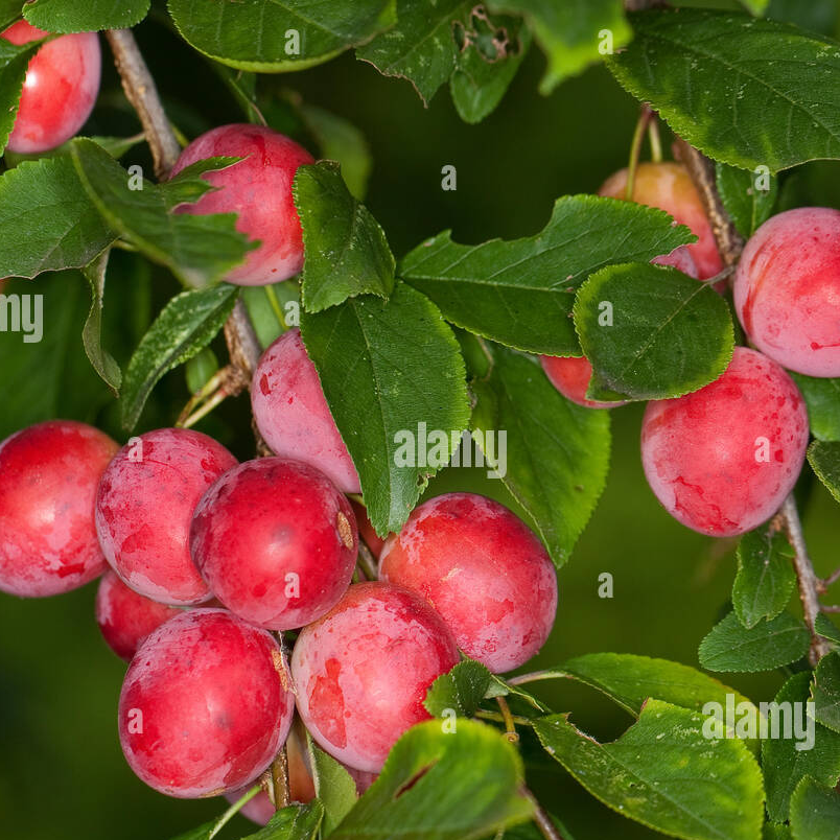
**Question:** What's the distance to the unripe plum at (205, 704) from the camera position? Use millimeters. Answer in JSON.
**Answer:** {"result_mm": 294}

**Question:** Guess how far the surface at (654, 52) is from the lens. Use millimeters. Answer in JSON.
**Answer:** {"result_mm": 310}

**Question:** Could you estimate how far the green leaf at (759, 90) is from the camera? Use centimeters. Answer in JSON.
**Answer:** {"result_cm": 30.1}

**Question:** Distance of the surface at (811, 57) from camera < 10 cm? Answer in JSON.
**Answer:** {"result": false}

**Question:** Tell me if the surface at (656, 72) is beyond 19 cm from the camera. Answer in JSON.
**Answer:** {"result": true}

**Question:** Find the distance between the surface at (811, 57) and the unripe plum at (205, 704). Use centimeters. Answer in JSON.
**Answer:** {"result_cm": 15.8}

